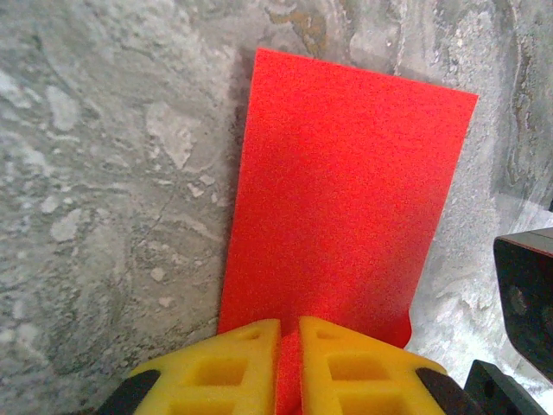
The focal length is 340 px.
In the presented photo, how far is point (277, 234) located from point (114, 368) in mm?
42

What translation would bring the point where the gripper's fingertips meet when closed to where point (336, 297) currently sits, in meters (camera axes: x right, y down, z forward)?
(0.016, -0.007, 0.011)

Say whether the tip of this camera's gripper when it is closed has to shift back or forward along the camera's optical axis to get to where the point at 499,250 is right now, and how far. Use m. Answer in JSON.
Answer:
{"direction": "forward", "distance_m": 0.023}

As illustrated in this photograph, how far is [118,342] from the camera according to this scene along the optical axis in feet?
0.207

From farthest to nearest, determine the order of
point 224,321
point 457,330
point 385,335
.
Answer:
1. point 457,330
2. point 385,335
3. point 224,321

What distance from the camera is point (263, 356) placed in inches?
2.66

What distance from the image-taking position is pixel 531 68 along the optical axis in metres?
0.143

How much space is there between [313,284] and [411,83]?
2.35 inches

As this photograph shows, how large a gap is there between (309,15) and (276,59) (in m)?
0.012

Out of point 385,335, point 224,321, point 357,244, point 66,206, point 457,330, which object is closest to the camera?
point 66,206

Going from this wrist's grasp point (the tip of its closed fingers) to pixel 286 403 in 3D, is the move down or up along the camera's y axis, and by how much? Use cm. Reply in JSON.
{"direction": "down", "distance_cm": 2.8}

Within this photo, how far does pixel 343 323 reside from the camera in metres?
0.113

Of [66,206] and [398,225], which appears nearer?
[66,206]

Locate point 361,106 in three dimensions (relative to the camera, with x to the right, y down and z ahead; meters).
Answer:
(0.019, -0.024, 0.080)

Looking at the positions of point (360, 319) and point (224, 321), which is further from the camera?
point (360, 319)

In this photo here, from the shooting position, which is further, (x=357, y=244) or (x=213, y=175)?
(x=357, y=244)

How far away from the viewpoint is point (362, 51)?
7.6cm

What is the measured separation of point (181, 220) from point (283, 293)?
3.7cm

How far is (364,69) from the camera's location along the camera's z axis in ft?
0.258

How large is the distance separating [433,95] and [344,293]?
0.064 m

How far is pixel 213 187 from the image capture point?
0.064 m

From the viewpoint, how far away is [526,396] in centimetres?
12.2

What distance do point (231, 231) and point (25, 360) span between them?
0.040 metres

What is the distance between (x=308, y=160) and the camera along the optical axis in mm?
76

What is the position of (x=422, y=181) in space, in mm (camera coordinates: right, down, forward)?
(46, -9, 109)

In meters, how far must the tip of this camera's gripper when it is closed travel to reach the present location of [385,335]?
0.062

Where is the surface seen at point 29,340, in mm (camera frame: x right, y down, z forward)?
(-39, 21, 53)
